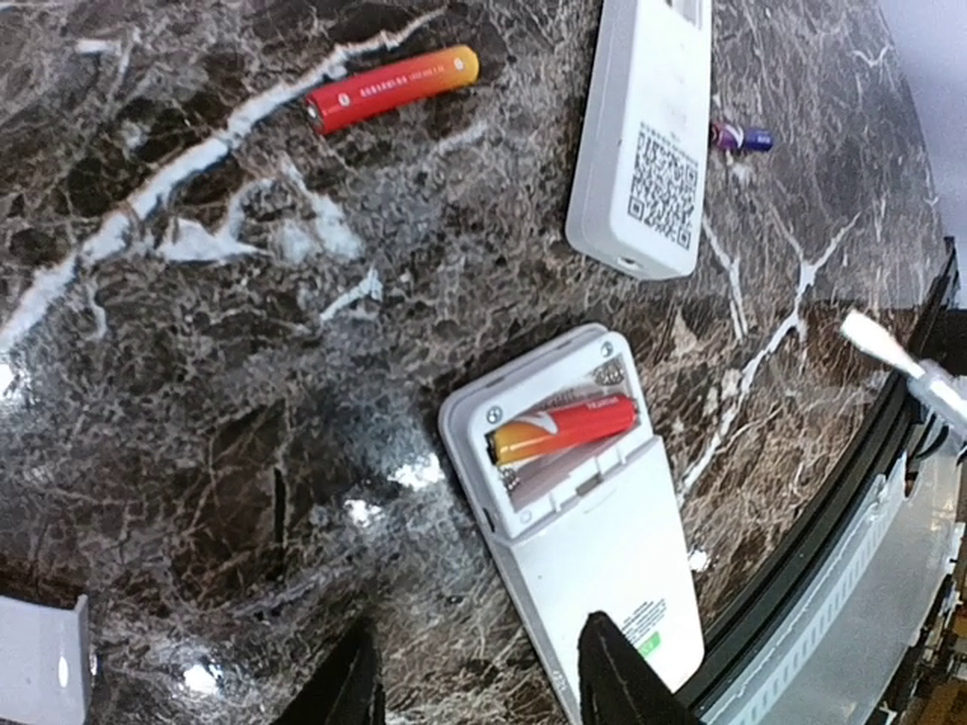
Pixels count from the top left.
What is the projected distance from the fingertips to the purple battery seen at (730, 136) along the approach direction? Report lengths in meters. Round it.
0.12 meters

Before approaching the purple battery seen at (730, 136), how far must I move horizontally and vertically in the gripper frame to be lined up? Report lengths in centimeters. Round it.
9 centimeters right, 10 centimeters up

